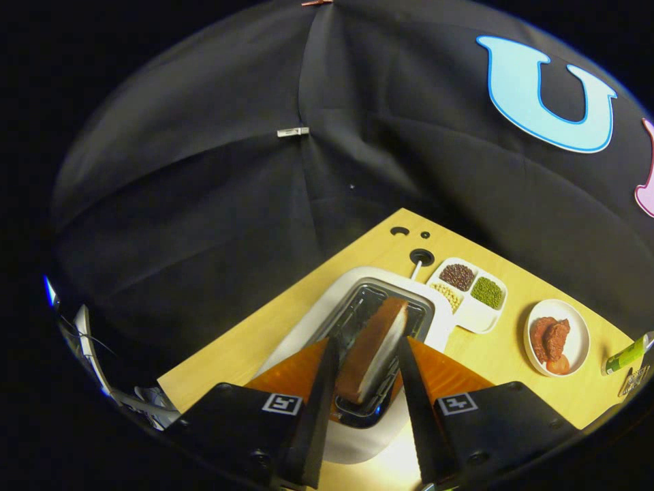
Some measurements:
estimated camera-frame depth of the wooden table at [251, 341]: 13.1 in
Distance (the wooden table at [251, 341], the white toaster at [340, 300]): 9.3 in
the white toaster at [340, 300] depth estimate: 7.7 in
